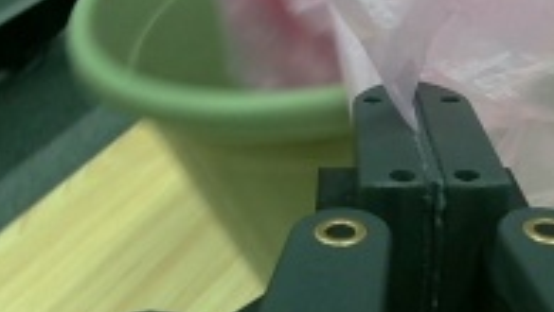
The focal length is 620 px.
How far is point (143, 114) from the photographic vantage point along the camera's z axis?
18.2cm

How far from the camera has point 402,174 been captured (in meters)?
0.086

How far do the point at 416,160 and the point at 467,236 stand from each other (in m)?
0.013

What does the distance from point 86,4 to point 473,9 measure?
0.565 ft

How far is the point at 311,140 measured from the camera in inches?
6.62

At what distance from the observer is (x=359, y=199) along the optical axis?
0.278 feet

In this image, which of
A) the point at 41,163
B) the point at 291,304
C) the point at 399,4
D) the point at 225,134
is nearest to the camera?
the point at 291,304

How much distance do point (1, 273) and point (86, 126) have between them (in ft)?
4.705

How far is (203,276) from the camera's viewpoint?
0.393 meters

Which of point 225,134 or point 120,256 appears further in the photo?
point 120,256

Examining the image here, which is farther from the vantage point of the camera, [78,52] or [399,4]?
[78,52]

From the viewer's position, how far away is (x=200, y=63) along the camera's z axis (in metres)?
0.313

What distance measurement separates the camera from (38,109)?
198.1cm

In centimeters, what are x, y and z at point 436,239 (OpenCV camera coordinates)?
(2.2, 1.2, 8.4)

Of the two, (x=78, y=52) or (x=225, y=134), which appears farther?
(x=78, y=52)

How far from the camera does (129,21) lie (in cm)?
27.2

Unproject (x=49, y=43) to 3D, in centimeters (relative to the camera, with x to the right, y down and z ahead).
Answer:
(-79.3, -40.0, 228.0)

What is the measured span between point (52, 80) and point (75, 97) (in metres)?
0.176

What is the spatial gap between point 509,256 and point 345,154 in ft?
0.348

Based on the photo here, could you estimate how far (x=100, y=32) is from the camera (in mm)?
242

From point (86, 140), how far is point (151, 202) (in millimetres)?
1393

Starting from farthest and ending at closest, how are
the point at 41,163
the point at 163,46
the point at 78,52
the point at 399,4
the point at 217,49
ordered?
the point at 41,163 > the point at 217,49 > the point at 163,46 > the point at 78,52 > the point at 399,4

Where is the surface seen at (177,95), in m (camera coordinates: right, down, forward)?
(-0.027, -0.017, 0.175)
